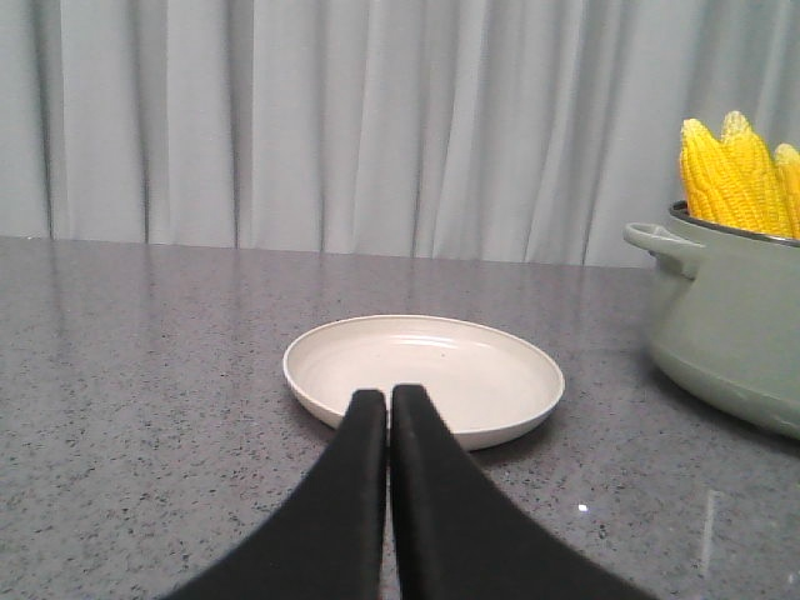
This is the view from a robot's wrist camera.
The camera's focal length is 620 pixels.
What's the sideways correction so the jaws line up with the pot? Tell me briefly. 22.6 centimeters right, more or less.
